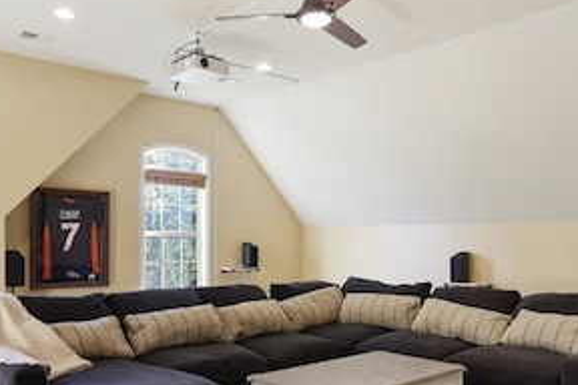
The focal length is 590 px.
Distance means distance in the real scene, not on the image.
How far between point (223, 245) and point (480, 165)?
3253mm

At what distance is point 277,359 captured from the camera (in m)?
4.31

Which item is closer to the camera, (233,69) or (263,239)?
(233,69)

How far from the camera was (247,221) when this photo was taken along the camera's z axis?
782cm

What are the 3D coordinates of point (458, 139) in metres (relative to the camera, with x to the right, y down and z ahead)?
(1.63, -0.49, 5.90)

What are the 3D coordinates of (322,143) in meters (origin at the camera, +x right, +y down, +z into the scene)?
(0.37, -0.55, 7.02)

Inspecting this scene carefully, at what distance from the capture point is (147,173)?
22.5 ft

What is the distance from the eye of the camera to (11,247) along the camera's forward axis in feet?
18.8

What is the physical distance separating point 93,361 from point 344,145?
399 cm

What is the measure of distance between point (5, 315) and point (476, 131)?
14.2 ft

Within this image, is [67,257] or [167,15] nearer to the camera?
[167,15]

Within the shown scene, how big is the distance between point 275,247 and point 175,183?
5.90 feet

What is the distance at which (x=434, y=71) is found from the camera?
5.44m

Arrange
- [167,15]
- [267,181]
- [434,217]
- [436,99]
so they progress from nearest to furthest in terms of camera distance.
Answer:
[167,15], [436,99], [434,217], [267,181]

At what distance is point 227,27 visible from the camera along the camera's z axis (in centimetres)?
483

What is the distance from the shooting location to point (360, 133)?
6561mm

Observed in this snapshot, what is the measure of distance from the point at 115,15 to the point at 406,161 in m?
3.38

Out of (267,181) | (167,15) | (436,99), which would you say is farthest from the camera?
(267,181)

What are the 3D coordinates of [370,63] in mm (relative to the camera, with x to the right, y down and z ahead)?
(751, -1187, 5752)

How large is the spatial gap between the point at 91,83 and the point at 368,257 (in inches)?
155

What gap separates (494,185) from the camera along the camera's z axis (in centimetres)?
611

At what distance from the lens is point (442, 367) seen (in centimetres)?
366

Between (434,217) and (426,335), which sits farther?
(434,217)
